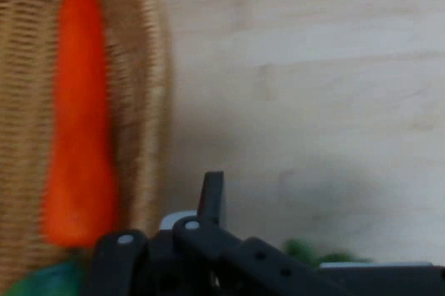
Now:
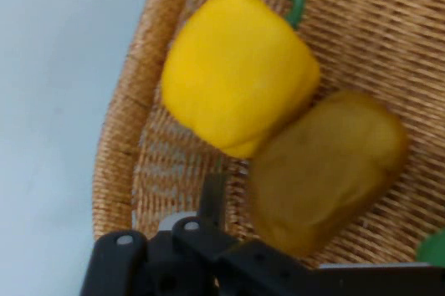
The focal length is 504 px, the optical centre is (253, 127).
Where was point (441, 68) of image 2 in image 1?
[8, 153]
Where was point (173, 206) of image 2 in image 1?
out of view
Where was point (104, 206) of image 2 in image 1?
out of view
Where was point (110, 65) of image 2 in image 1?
out of view
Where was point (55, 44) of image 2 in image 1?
out of view
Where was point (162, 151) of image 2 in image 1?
out of view
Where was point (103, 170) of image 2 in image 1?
out of view
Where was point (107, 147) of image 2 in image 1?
out of view
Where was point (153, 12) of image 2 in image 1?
out of view
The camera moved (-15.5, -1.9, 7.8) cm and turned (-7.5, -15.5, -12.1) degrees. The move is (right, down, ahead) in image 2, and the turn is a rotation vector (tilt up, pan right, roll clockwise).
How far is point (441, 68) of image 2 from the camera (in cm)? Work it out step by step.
Match in image 1: (8, 153)
Lens distortion: small
Without the rotation = (8, 153) rotated by (7.5, 15.5, 12.1) degrees = (165, 53)
Disparity in x = 165 - 441 = -276 px
Pixels from centre = 165 - 253 = -88 px
Depth = (focal length * move right - pixels from centre * move ahead) / disparity = (504 * (-15.5) - (-88) * 7.8) / (-276) = (-7812 - (-686.4)) / (-276) = -7125.6 / (-276) = 25.8 cm
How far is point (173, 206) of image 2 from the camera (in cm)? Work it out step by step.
Match in image 1: out of view, so can't triangulate
Depth by eye: about 28.6 cm
